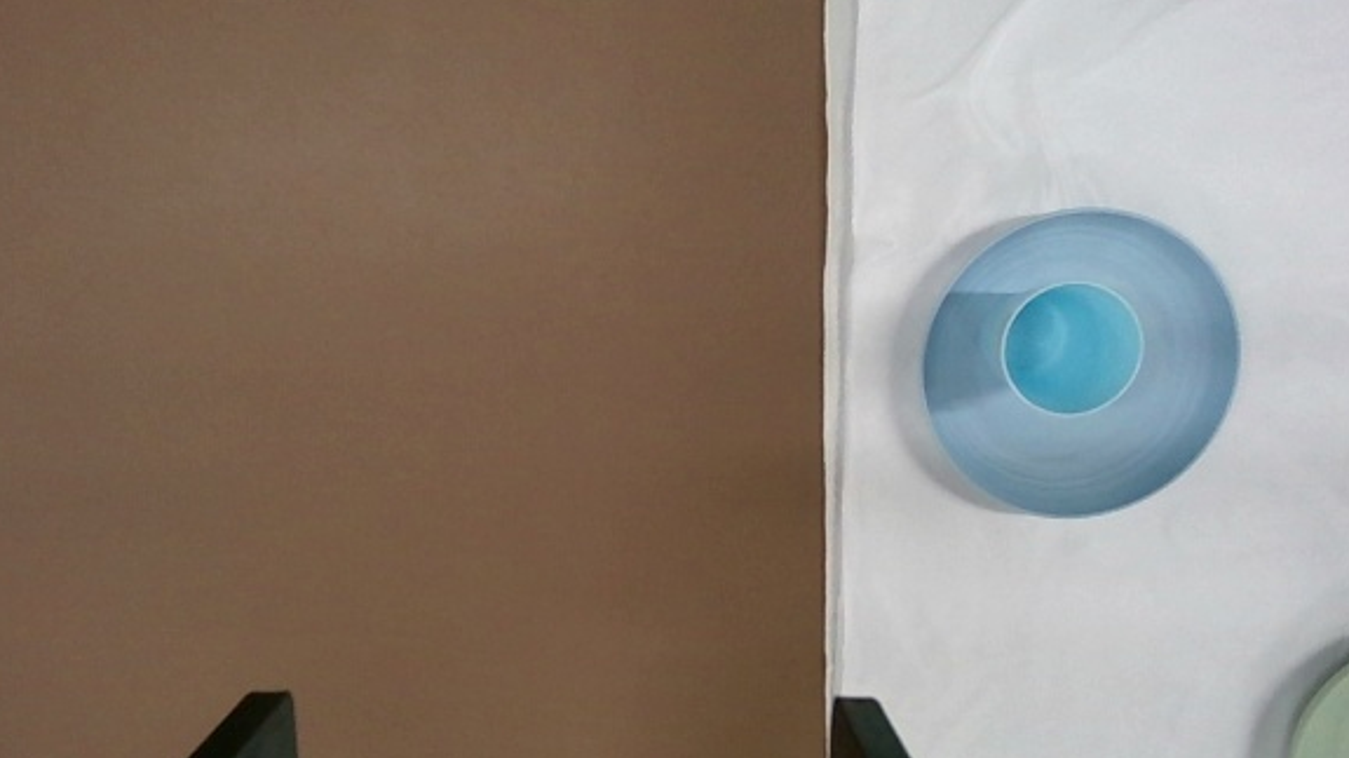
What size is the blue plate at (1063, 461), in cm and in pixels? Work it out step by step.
Real size ~ 19.7 cm
Opposite edges: (925, 362), (1237, 362)
Apparent size = 1237 - 925 = 312 px
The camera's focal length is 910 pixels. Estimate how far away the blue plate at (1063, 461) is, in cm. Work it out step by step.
Depth = focal length * real size / apparent size = 910 * 19.7 / 312 = 57.5 cm
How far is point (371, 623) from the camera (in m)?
0.654
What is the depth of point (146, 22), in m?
0.592
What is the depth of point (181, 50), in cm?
59.4
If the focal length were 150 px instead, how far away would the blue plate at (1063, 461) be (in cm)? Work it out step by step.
Depth = focal length * real size / apparent size = 150 * 19.7 / 312 = 9.5 cm
